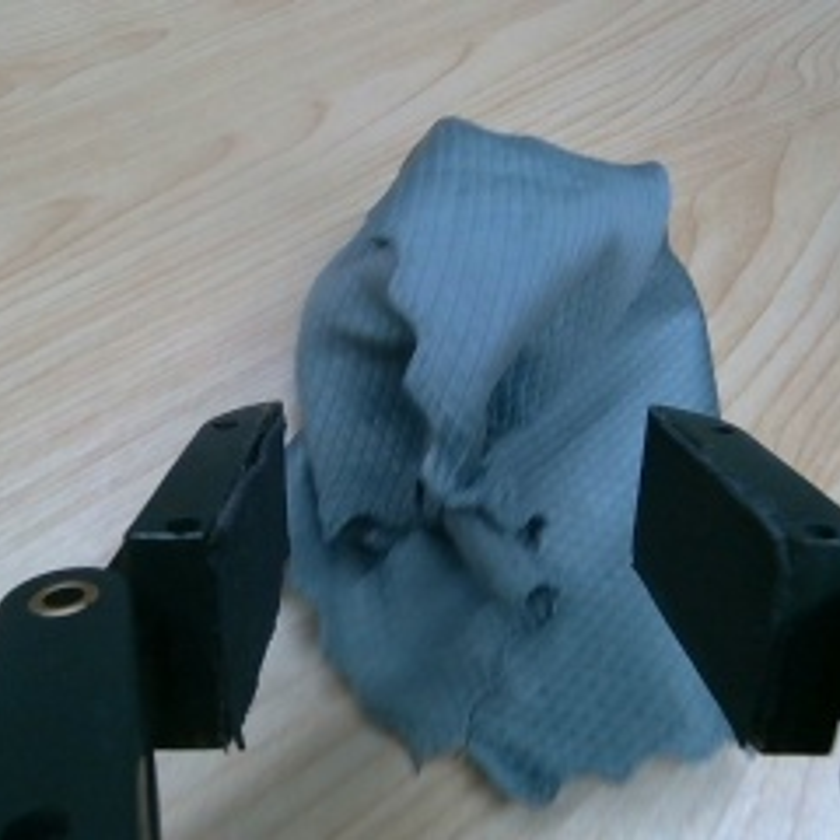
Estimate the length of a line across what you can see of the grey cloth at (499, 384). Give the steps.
Actual size ≈ 12.1 cm
Opposite edges: (492, 133), (513, 794)
Size in pixels = √((513 - 492)² + (794 - 133)²) = 661 px
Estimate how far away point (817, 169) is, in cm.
24.8
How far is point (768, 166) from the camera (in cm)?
24.6
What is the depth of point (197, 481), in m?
0.083
